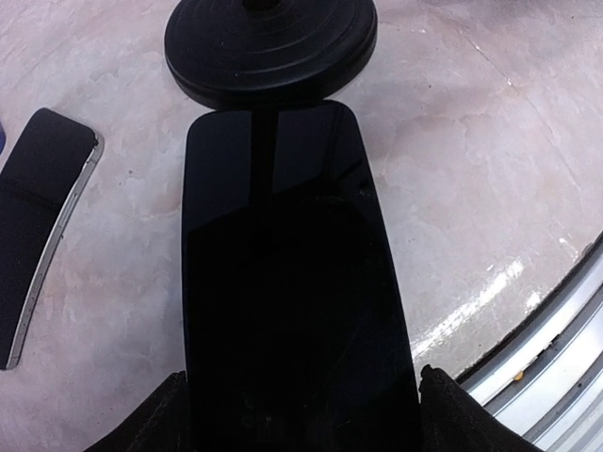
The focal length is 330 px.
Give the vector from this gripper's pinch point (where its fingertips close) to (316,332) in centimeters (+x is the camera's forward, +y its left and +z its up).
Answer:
(0.2, -0.3, 1.9)

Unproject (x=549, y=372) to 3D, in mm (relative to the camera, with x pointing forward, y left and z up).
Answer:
(110, -111, -65)

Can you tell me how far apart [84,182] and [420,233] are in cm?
16.0

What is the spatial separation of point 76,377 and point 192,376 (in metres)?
0.09

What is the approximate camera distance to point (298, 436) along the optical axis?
3.23 inches

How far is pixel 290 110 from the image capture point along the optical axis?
13.0cm

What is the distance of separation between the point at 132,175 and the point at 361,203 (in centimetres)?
10.6

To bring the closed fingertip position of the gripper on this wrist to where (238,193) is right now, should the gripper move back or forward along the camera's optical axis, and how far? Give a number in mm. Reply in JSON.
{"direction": "forward", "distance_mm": 21}

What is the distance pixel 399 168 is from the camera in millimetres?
135

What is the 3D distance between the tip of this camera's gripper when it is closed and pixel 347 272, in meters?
0.04

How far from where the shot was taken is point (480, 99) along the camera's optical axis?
0.461ft

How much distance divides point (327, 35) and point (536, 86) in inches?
4.68

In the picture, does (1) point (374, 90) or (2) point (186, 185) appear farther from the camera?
(1) point (374, 90)

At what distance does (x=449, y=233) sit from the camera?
12.8 cm

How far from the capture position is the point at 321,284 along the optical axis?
4.02 inches

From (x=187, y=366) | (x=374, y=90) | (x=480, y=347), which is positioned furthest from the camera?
(x=374, y=90)

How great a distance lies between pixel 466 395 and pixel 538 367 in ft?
0.25

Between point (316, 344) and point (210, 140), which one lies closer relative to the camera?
point (316, 344)

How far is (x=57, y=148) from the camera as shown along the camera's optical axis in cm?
14.1

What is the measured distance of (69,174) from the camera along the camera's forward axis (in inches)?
5.42

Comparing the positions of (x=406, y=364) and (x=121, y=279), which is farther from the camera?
(x=121, y=279)

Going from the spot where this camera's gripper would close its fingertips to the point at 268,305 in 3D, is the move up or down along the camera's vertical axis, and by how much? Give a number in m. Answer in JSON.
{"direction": "up", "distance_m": 0.026}

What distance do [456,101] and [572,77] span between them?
9.6 cm

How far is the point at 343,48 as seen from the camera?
0.13m

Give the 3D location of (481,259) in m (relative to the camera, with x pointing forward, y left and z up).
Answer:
(0.125, -0.075, -0.014)

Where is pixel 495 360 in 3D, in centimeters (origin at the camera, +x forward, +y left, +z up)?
(11.6, -8.1, -5.6)

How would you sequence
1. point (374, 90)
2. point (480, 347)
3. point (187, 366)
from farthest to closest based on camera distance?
point (374, 90), point (480, 347), point (187, 366)
